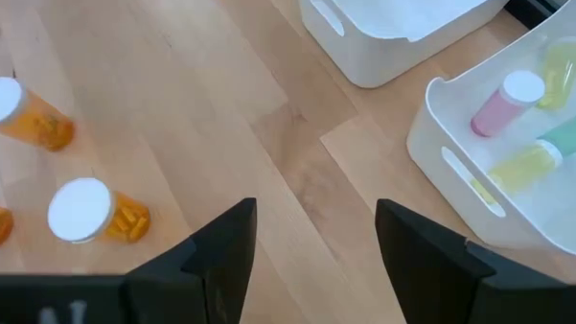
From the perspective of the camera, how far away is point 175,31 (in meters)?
0.365

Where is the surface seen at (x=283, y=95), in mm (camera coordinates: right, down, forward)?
(-5, -68, 319)

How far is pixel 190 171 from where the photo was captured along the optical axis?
0.297m

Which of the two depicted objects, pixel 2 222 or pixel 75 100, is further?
pixel 75 100

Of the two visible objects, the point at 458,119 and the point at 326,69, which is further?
the point at 326,69

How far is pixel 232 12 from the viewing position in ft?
1.209

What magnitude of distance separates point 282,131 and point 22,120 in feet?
0.746

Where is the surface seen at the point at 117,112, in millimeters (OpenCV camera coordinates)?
(-182, -53, 330)

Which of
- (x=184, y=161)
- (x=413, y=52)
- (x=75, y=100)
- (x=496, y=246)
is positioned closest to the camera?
(x=496, y=246)

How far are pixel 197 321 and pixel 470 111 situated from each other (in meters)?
0.305

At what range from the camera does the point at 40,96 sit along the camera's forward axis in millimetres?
348

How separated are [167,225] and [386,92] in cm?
24.4

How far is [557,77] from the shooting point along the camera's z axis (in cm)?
27.8

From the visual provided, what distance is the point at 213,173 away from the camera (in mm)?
294

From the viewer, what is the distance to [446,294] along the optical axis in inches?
2.67

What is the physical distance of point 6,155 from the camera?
322 mm

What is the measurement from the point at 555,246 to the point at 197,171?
0.883ft

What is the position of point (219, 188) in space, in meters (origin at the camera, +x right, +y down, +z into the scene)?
(-0.063, 0.024, 0.288)

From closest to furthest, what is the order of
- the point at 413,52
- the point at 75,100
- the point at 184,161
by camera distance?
1. the point at 413,52
2. the point at 184,161
3. the point at 75,100

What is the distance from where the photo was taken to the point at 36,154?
319mm

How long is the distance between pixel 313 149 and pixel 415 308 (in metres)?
0.219

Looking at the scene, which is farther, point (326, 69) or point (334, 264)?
point (326, 69)

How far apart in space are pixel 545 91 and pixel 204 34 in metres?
0.349
